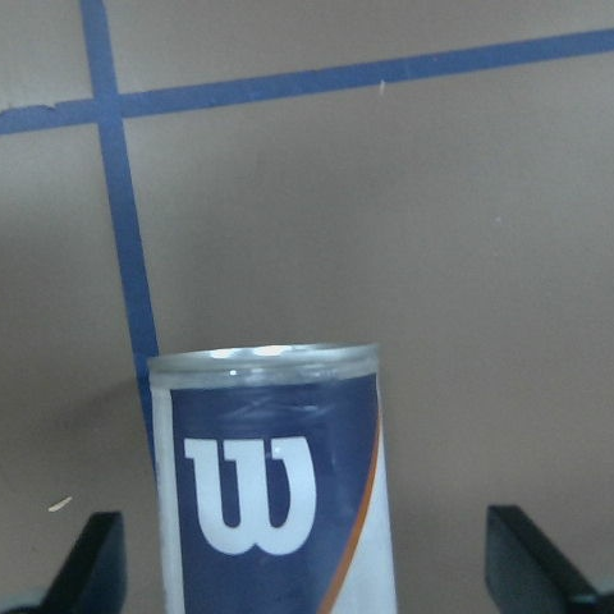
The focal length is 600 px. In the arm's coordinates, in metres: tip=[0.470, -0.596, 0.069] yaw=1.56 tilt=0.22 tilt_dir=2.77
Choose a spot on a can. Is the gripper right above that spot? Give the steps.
Can: pixel (310, 435)
Where the gripper would land: (281, 486)
Gap right in the picture ~ 0.011 m
Gap up in the picture ~ 0.017 m
Picture right, in the arm's axes = (cos(yaw), sin(yaw)) = (cos(1.56), sin(1.56)) = (0.011, 1.000)
Picture up, in the arm's axes = (-sin(yaw), cos(yaw)) = (-1.000, 0.011)
Move = gap right * picture right + gap up * picture up = 0.011 * (0.011, 1.000) + 0.017 * (-1.000, 0.011) = (-0.017, 0.011) m
New position = tip + move = (0.470, -0.596) + (-0.017, 0.011) = (0.453, -0.585) m
Distance to move = sqrt((-0.017)**2 + 0.011**2) = 0.02025 m
Lined up (within 0.02 m)? 0.02025 >= 0.02, so no
